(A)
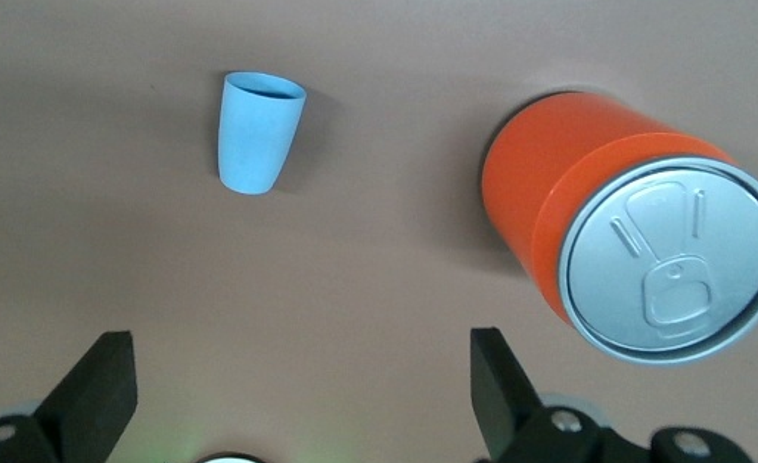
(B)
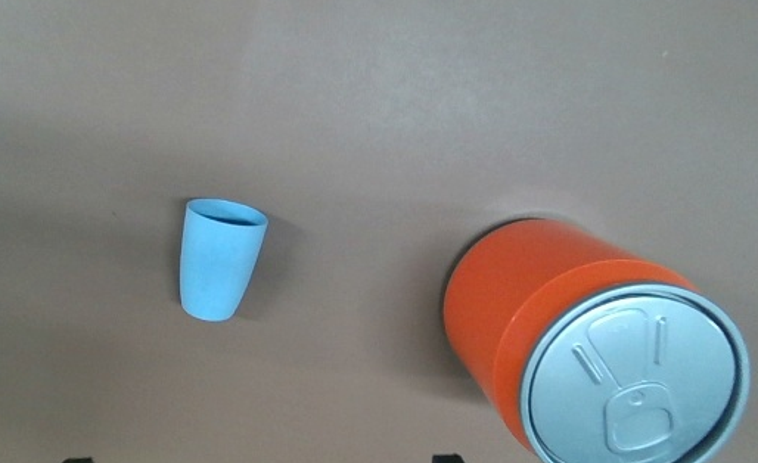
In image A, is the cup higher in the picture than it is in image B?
Yes
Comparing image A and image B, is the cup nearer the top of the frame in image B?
No
